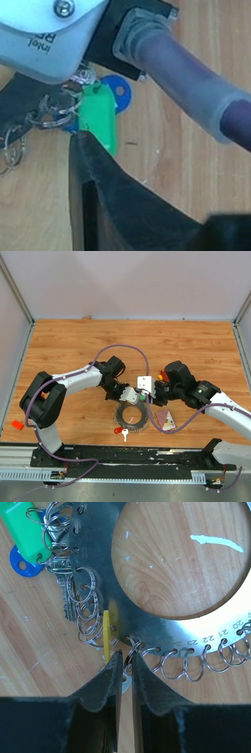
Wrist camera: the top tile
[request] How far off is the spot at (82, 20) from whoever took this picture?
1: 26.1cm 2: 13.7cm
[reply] 2
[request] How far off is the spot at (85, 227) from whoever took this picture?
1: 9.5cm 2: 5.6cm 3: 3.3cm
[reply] 1
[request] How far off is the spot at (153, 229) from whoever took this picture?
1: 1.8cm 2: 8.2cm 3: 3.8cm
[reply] 2
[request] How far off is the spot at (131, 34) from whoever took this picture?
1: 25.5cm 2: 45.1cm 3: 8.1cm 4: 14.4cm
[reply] 4
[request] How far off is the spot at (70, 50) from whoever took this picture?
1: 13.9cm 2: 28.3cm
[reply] 1
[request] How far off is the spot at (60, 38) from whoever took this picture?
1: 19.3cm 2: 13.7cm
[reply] 2
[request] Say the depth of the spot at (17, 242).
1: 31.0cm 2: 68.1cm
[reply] 1
